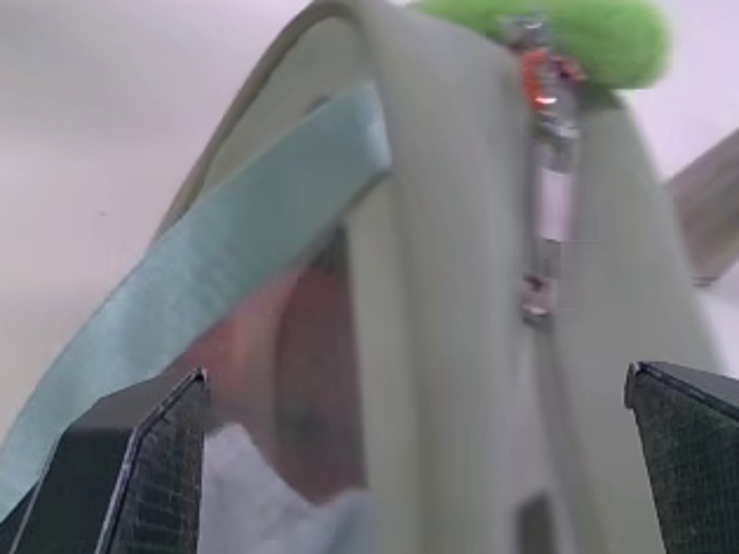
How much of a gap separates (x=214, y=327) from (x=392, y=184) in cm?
4.2

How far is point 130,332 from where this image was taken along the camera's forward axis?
0.165 metres

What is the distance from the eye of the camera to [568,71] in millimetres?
158

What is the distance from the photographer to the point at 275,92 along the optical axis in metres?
0.178

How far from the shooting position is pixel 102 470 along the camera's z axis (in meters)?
0.071

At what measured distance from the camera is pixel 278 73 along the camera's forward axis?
0.180 metres

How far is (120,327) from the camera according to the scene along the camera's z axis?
16.6 centimetres

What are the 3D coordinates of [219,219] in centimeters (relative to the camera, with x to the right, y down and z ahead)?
(-2.6, -1.0, 15.8)

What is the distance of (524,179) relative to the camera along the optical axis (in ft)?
0.484

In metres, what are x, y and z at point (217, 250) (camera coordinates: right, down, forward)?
(-0.026, -0.004, 0.158)

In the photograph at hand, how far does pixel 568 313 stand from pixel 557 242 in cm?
1.1

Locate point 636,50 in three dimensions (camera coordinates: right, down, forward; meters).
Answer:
(0.054, -0.046, 0.195)

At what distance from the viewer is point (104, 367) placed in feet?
0.545

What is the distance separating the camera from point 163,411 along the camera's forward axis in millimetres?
82

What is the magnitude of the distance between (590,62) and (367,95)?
0.052 m
